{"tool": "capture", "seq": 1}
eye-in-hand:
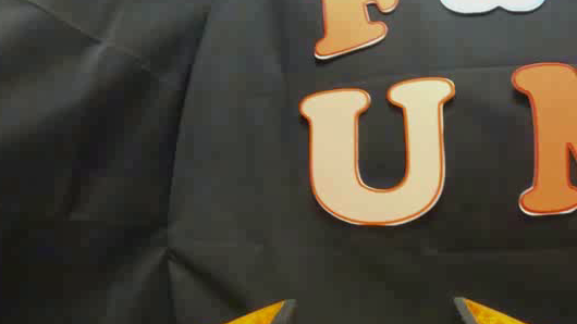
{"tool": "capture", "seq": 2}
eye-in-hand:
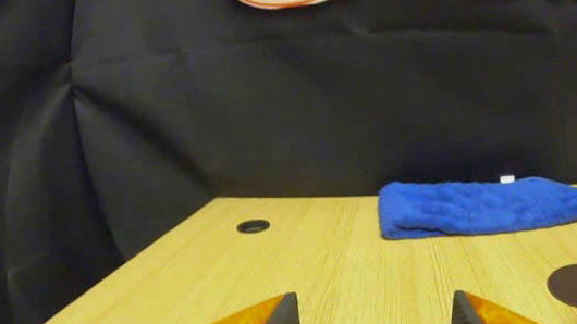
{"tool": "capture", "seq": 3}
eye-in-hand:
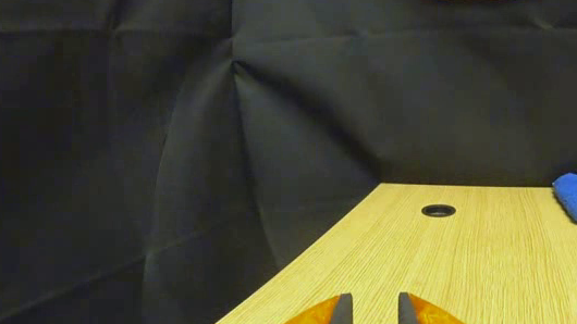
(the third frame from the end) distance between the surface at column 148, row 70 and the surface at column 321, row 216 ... 0.520 metres
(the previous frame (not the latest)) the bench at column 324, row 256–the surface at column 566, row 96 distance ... 0.488 metres
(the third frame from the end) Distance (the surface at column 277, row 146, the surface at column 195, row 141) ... 0.206 metres
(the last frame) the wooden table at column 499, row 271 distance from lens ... 0.308 metres
